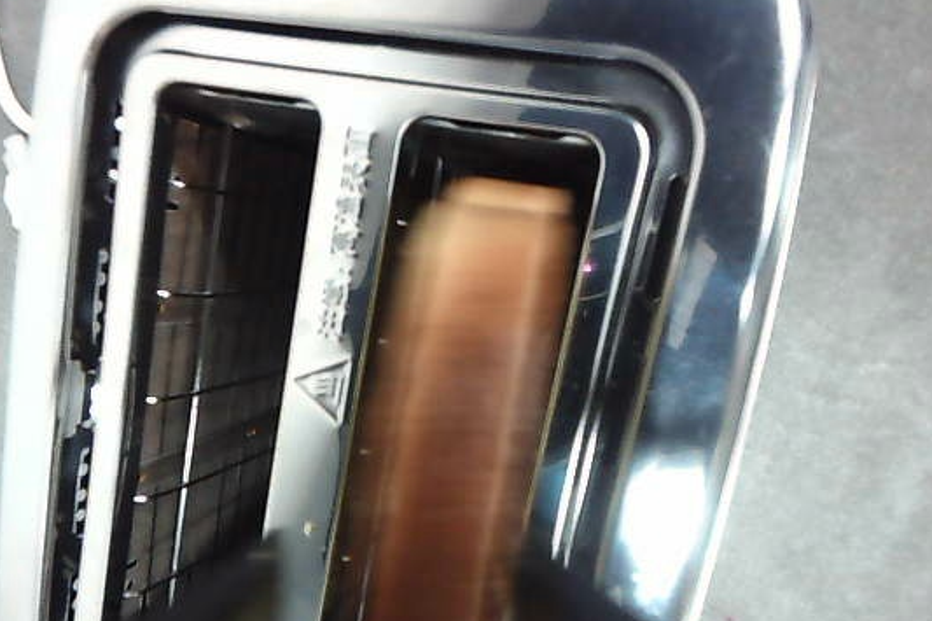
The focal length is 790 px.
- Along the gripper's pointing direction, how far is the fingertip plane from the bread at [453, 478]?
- 19 millimeters forward.
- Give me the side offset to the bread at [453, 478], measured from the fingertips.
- Approximately 9 millimeters to the right.
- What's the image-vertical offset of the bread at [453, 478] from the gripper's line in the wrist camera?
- 9 millimeters up relative to the gripper axis.
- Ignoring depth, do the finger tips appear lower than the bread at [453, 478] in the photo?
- Yes.
